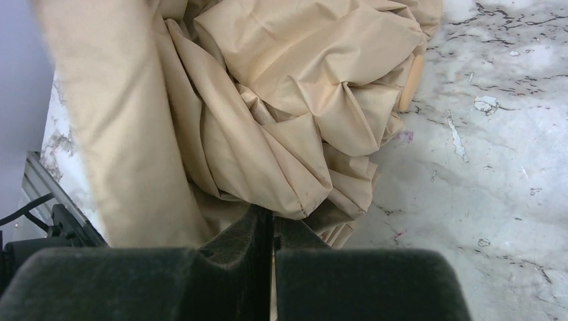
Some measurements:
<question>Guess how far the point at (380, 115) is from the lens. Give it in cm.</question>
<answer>10.1 cm</answer>
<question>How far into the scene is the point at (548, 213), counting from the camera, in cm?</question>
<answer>10.5 cm</answer>
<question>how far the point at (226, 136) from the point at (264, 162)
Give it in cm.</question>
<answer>1.8 cm</answer>
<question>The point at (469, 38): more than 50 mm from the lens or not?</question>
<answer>Yes</answer>
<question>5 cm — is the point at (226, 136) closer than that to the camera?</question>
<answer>No</answer>
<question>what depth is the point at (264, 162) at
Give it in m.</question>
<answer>0.097 m</answer>
